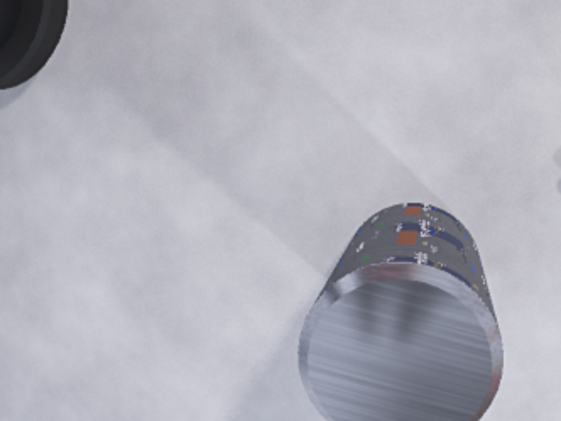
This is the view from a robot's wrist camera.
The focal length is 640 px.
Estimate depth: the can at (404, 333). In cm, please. Around 18.9 cm.
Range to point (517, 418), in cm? Around 30.8 cm.
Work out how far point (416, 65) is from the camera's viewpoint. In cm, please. Around 29.1 cm.
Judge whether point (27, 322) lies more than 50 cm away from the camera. No.
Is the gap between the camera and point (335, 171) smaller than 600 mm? Yes.
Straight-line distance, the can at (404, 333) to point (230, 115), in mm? Around 165 mm.
